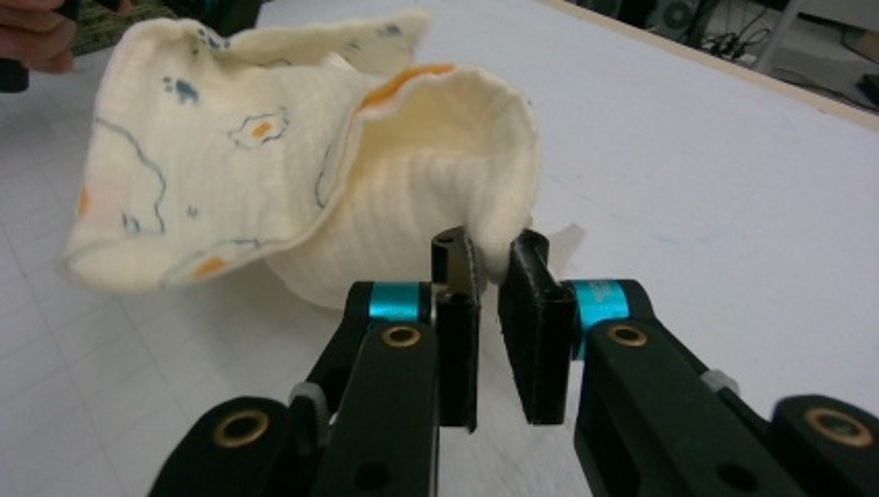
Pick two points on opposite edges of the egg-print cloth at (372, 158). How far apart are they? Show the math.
Physical size ≈ 10.8 cm
Endpoints: (88, 158), (537, 158)
Size in pixels = 537 - 88 = 449 px
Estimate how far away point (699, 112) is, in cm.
30.1
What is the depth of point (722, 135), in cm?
28.4
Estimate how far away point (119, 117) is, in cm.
11.5
